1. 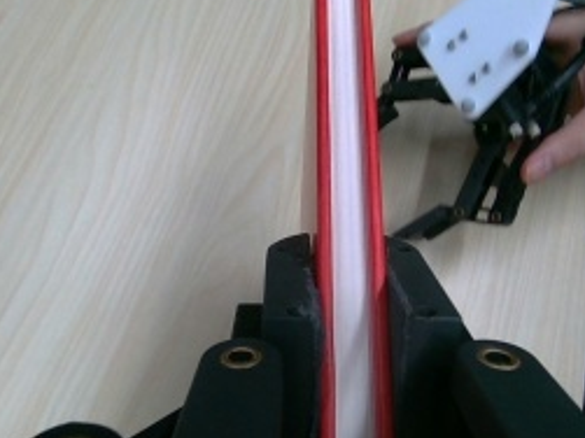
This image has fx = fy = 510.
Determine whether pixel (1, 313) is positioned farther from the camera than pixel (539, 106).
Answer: yes
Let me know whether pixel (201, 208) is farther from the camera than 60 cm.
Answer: no
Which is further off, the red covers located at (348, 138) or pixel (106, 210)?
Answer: pixel (106, 210)
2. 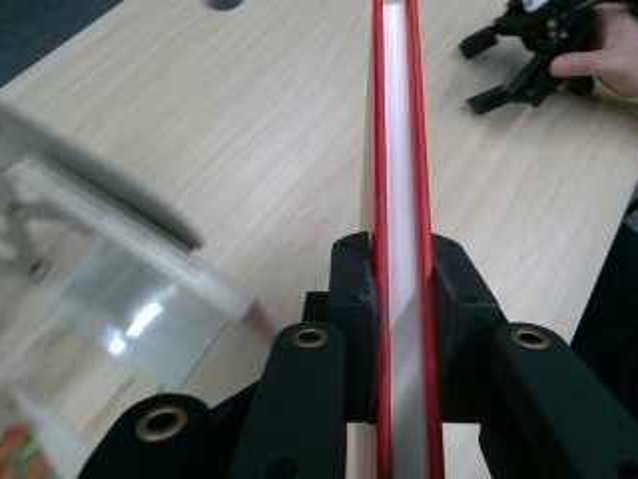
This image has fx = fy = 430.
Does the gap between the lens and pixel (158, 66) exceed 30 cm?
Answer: yes
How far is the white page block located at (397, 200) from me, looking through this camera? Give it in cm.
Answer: 9.4 cm
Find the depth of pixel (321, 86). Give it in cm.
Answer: 47.4 cm
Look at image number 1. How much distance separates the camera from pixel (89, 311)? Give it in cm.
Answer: 32.0 cm
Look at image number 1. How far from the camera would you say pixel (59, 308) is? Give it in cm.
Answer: 32.0 cm
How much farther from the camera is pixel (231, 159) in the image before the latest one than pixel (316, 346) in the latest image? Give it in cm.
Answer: 29.6 cm
